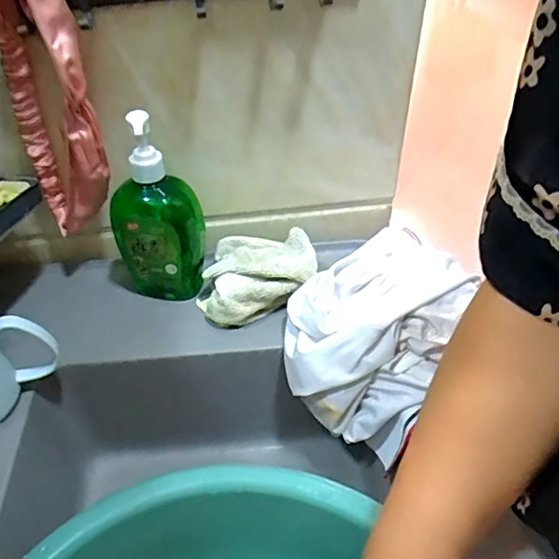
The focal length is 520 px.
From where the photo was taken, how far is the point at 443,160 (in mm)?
598

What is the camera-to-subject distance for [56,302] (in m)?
0.54

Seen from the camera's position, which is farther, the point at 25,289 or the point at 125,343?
the point at 25,289

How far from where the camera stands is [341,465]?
54.5 cm

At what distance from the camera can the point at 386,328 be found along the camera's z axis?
0.45m

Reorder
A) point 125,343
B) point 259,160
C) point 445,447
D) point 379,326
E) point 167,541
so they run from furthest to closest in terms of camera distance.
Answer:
point 259,160
point 125,343
point 379,326
point 167,541
point 445,447

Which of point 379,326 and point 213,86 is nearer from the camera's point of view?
point 379,326

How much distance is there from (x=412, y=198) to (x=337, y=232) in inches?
3.62

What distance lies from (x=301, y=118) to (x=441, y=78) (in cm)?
14.1

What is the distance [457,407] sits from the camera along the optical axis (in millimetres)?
297

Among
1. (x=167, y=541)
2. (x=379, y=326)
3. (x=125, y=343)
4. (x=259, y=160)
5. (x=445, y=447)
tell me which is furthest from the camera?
(x=259, y=160)

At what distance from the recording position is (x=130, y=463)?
52.6 cm

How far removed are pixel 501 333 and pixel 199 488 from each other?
239 mm

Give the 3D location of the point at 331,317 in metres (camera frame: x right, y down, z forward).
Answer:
(0.046, 0.035, 0.469)

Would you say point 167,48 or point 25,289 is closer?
point 167,48

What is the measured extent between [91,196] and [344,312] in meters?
0.28

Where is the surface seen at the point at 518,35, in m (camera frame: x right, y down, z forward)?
(0.227, -0.232, 0.541)

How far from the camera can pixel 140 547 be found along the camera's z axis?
14.71 inches

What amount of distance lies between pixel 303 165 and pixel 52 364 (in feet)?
1.08

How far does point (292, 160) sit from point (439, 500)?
387mm

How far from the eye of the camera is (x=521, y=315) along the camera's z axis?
0.29 meters

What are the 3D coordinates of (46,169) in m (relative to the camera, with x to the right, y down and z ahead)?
(-0.234, -0.110, 0.514)

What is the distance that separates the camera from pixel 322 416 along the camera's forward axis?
0.48m
